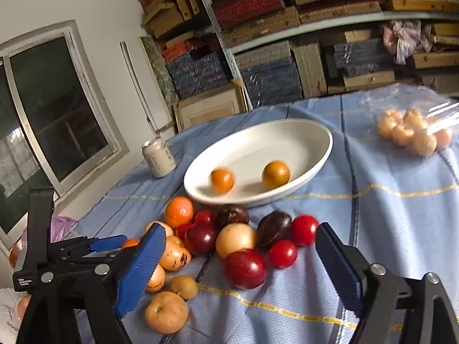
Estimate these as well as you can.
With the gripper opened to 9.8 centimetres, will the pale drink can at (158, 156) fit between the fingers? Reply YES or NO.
YES
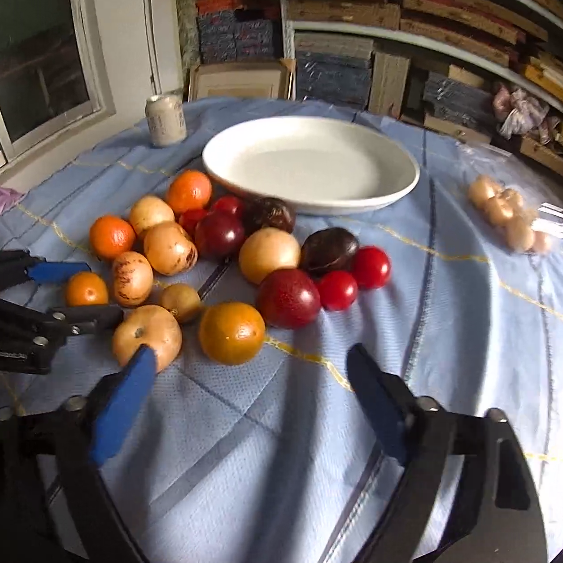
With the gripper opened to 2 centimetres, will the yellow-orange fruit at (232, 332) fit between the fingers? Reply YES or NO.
NO
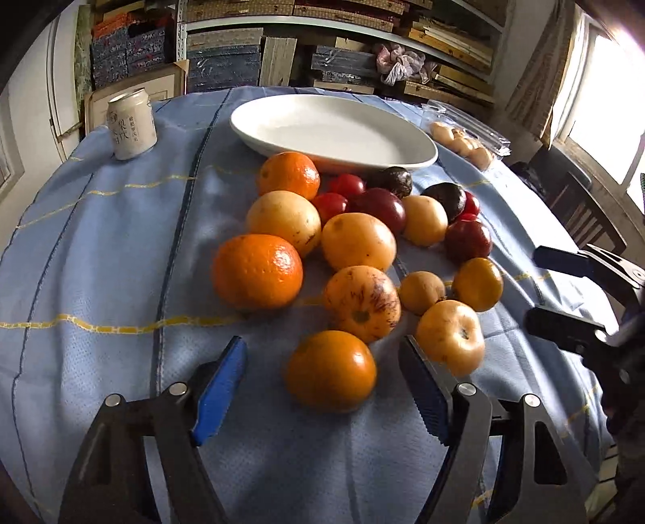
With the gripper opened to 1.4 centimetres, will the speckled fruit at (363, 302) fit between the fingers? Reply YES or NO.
NO
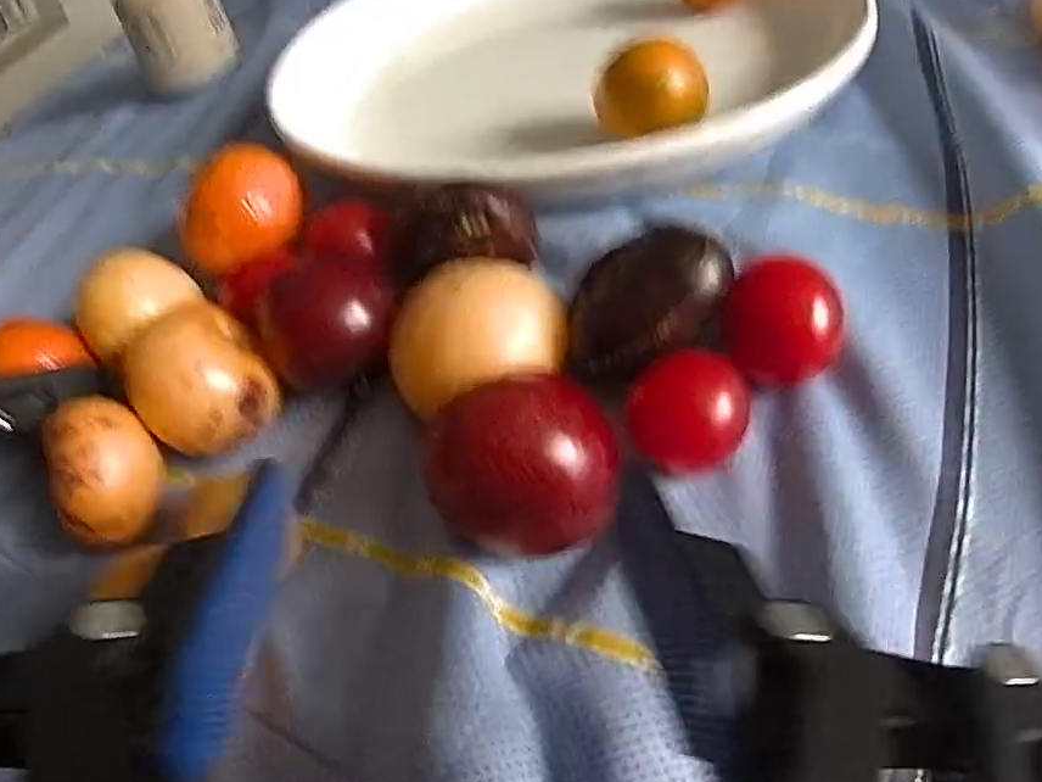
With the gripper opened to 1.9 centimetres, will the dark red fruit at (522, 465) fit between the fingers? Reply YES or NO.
NO
